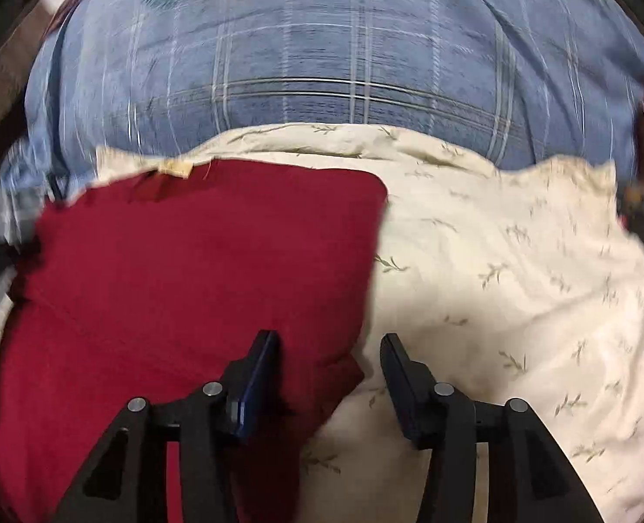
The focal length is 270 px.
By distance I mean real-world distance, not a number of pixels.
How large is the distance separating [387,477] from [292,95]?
12.25 inches

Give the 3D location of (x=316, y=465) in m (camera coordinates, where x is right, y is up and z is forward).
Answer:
(-0.002, -0.082, 0.085)

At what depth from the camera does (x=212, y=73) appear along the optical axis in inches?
9.15

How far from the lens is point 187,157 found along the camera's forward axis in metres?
0.281

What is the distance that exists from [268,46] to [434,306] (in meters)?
0.293

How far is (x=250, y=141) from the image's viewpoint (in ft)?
0.852

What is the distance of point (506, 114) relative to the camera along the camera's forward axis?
7.83 inches

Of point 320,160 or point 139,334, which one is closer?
point 139,334

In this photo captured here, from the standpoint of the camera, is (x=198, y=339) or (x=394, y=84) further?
(x=394, y=84)

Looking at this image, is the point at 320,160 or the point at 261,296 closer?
the point at 261,296

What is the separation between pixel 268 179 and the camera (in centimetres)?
20.4

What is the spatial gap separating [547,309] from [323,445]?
0.498ft

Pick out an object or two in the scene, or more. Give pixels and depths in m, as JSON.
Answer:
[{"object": "cream cloth", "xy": [515, 297], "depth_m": 0.132}]

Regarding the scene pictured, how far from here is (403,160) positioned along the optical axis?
9.82 inches

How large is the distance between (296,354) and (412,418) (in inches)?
2.20

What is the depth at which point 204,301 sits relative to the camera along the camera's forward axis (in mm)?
124

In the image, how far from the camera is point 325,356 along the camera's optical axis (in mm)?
108

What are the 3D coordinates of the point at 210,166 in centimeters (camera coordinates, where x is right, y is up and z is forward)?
(-11.3, 9.7, 24.2)
